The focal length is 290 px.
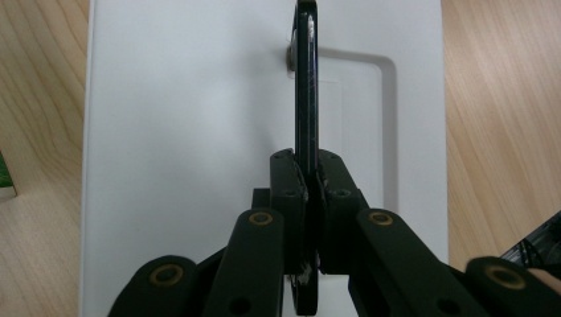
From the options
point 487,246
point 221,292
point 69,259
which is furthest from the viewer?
point 487,246

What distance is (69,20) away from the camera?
0.492 ft

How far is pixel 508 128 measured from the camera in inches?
8.64

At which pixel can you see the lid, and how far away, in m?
(185, 132), 0.115 m

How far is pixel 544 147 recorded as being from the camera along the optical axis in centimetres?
22.8

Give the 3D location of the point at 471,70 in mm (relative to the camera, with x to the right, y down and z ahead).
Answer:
(142, -65, 211)

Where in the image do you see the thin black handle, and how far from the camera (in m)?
(304, 86), 0.086 m

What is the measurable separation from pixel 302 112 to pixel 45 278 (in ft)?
0.526

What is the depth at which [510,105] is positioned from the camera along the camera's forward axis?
220 millimetres

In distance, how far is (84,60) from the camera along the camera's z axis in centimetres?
15.1

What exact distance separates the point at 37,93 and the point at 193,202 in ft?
0.352

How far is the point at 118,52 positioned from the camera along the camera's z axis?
106mm

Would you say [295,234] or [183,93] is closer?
[295,234]

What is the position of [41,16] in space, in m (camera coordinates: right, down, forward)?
(-0.122, -0.073, 0.147)

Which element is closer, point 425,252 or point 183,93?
point 425,252

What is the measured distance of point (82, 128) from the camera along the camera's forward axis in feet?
0.496

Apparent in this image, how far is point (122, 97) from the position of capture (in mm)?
106

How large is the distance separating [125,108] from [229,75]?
0.043m

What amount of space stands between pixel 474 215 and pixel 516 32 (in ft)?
0.479
